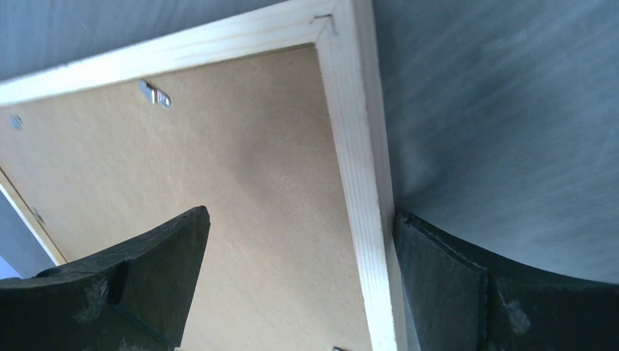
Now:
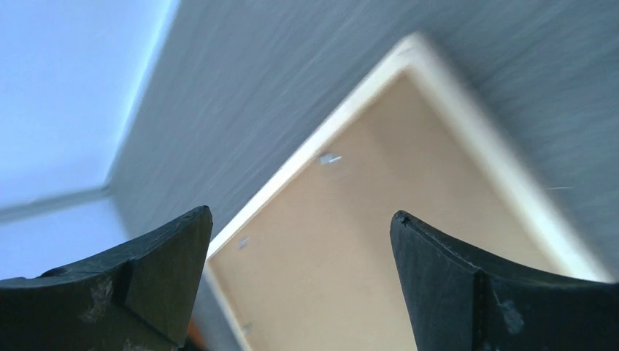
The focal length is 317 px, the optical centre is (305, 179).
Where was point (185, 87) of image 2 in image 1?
out of view
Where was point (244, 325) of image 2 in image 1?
hidden
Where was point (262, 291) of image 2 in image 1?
hidden
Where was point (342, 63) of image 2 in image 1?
out of view
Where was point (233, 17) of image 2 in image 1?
out of view
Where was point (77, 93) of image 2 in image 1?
out of view
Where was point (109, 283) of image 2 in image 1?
on the gripper
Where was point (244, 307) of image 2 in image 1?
hidden
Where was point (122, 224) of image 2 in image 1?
out of view
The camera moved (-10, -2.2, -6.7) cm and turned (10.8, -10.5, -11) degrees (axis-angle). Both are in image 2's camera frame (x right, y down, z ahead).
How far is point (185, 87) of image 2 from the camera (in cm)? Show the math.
Same point in image 1: out of view, so can't triangulate
Depth by eye ≈ 43.5 cm
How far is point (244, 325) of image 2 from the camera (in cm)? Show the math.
Same point in image 1: hidden, so can't triangulate
Depth by eye ≈ 48.1 cm
